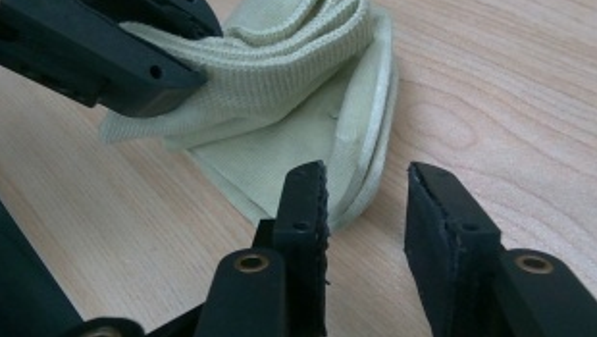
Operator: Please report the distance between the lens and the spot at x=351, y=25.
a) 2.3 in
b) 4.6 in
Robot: b
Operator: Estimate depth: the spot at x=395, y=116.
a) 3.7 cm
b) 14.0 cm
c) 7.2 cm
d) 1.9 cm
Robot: b
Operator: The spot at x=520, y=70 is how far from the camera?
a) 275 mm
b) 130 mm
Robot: b
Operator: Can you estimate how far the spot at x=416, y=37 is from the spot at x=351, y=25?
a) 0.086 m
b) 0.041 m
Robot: b
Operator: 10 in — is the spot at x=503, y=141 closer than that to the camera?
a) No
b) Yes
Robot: b
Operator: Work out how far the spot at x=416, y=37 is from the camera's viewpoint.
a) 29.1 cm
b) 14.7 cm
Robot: b
